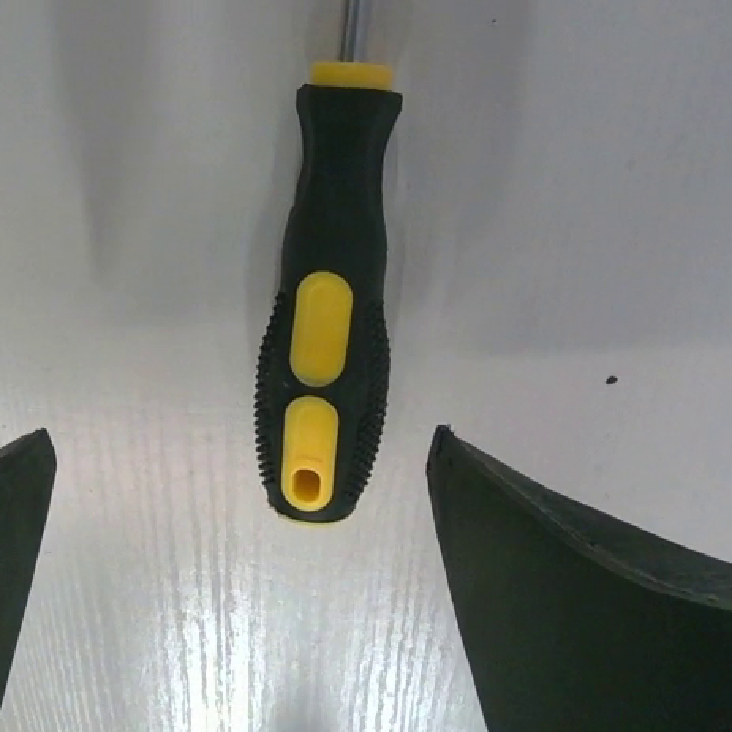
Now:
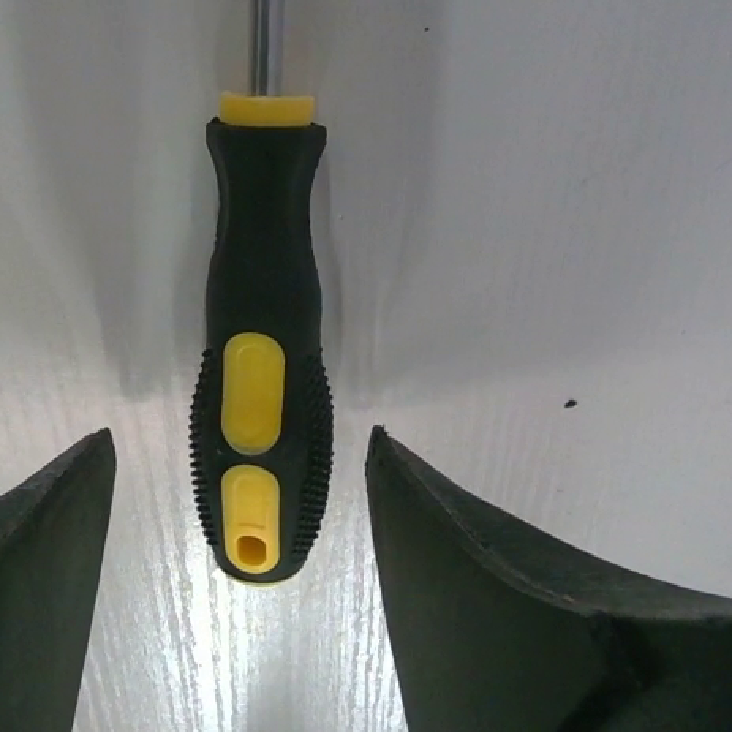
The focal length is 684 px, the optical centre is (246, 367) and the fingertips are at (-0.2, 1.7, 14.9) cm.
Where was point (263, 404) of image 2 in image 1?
[330, 338]
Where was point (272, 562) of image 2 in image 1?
[325, 499]
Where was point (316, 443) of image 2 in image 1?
[377, 382]
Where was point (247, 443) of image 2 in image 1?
[313, 375]
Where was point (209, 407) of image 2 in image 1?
[278, 344]
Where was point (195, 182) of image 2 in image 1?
[277, 150]
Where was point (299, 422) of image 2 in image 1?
[361, 360]
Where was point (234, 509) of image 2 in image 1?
[295, 442]
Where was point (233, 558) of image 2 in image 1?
[288, 494]
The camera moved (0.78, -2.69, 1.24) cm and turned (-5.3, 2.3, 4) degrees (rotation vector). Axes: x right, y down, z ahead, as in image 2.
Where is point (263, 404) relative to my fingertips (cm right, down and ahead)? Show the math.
Match in image 1: (330, 338)
Lens distortion: small
Corrected for the turn = (330, 338) rotated by (5.3, -2.3, -4) degrees = (298, 270)
Parallax in y = 270 - 404 = -134 px
Pixels from centre = 270 - 367 = -97 px
Depth = (focal length × move down - pixels from centre × move ahead) / parallax = (684 × (-2.69) - (-97) × 1.24) / (-134) = (-1839.96 - (-120.28)) / (-134) = -1719.68 / (-134) = 12.8 cm
Right of the camera = (x - centre x) × depth / focal length = (263 - 246) × 12.8 / 684 = 0.3 cm
Down from the camera = (y - centre y) × depth / focal length = (404 - 367) × 12.8 / 684 = 0.7 cm
Offset = (right, down, depth) - fingertips = (0.3, 0.7, 12.8) - (-0.2, 1.7, 14.9) = (0.5, -1.0, -2.1) cm
Between the fingers? no
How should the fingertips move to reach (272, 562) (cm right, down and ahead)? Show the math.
Match in image 1: (325, 499)
Lens distortion: small
Corrected for the turn = (325, 499) rotated by (5.3, -2.3, -4) degrees = (303, 429)
Parallax in y = 429 - 562 = -133 px
Pixels from centre = 429 - 367 = 62 px
Depth = (focal length × move down - pixels from centre × move ahead) / parallax = (684 × (-2.69) - 62 × 1.24) / (-133) = (-1839.96 - 76.88) / (-133) = -1916.84 / (-133) = 14.4 cm
Right of the camera = (x - centre x) × depth / focal length = (272 - 246) × 14.4 / 684 = 0.5 cm
Down from the camera = (y - centre y) × depth / focal length = (562 - 367) × 14.4 / 684 = 4.1 cm
Offset = (right, down, depth) - fingertips = (0.5, 4.1, 14.4) - (-0.2, 1.7, 14.9) = (0.7, 2.4, -0.5) cm
Between the fingers? maybe
